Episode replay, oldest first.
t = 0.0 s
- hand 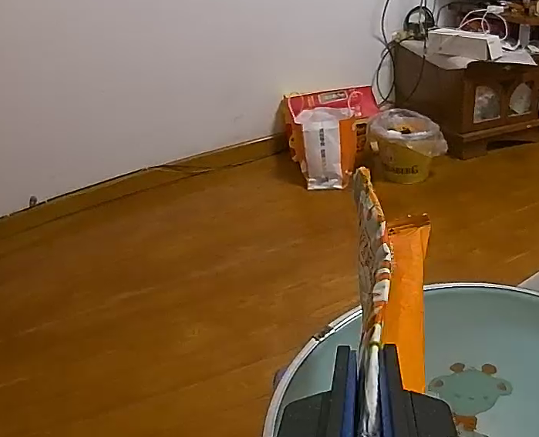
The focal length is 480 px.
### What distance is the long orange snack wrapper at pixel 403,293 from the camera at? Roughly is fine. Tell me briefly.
Depth: 15 cm.

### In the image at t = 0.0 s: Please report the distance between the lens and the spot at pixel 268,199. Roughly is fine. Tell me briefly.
Maybe 169 cm.

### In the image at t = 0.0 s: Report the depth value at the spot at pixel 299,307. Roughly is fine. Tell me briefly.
Estimated at 120 cm.

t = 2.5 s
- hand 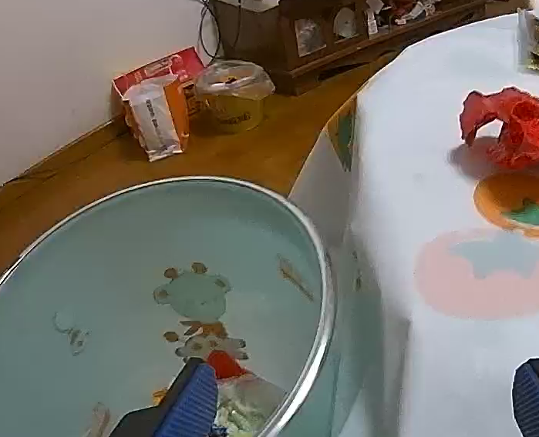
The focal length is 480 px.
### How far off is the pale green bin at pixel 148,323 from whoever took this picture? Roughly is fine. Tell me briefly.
Looks like 36 cm.

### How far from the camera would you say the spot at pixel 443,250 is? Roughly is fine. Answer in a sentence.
That's 19 cm.

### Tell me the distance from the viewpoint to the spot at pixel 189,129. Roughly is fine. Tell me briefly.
180 cm or so.

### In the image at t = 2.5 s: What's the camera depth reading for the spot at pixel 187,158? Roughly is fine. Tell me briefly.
Close to 164 cm.

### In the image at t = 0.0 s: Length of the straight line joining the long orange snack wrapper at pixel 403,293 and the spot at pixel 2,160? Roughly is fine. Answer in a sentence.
My estimate is 192 cm.

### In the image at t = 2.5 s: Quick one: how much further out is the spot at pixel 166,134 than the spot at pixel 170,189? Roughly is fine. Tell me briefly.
by 134 cm

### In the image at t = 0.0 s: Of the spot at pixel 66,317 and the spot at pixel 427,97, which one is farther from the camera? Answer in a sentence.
It's the spot at pixel 427,97.

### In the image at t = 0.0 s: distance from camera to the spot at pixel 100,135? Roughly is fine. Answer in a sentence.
The spot at pixel 100,135 sits about 178 cm away.

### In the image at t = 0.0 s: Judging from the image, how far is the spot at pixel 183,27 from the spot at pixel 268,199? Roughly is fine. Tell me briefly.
About 73 cm apart.

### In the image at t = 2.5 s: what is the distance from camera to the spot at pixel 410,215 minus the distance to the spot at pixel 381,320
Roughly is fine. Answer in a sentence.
I'd say 3 cm.

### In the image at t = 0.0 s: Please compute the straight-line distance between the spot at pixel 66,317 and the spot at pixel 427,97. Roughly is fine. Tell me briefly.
Looks like 155 cm.

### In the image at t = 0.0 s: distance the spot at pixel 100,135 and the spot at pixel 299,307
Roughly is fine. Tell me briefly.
Roughly 110 cm in a straight line.

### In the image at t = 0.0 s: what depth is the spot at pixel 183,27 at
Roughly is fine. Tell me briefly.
Maybe 169 cm.

